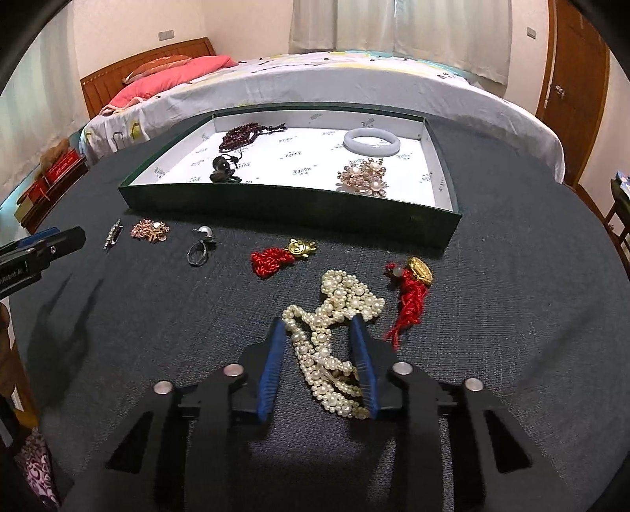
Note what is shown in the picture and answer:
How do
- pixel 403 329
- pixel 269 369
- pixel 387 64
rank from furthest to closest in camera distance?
pixel 387 64
pixel 403 329
pixel 269 369

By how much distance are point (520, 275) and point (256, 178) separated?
252 millimetres

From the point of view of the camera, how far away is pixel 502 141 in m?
0.357

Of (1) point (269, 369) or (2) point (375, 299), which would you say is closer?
(1) point (269, 369)

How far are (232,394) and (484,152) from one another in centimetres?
42.7

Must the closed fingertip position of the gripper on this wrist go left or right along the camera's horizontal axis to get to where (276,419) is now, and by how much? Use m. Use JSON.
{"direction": "left", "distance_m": 0.021}

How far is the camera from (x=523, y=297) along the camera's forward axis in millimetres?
127

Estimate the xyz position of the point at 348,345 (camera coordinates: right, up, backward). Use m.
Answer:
(0.016, -0.042, -0.120)

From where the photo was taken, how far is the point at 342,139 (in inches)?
10.66

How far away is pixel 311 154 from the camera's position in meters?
0.247

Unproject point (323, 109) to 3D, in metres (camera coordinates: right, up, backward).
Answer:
(0.006, 0.209, -0.280)

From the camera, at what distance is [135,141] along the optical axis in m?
0.652

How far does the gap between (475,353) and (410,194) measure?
141 mm

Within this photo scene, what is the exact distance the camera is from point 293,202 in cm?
15.6

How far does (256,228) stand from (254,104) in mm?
508

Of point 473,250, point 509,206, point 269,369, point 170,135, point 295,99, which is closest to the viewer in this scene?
point 269,369

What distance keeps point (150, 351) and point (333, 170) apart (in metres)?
0.217

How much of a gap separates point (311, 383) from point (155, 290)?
0.128 meters

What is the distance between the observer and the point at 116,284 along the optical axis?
5.92 inches

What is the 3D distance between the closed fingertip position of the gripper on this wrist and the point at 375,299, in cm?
3.6

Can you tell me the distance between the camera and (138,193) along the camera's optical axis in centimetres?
18.6

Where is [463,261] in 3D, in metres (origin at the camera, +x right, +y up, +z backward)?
(0.104, 0.002, -0.150)

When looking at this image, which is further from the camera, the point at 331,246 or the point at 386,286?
the point at 331,246

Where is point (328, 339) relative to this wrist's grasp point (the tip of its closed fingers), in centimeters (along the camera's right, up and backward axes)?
(0.4, -0.2, 1.1)

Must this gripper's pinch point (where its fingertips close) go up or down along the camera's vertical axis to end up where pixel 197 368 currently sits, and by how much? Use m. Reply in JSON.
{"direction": "down", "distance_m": 0.022}

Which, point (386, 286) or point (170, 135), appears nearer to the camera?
point (386, 286)

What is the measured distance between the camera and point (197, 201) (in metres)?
0.177
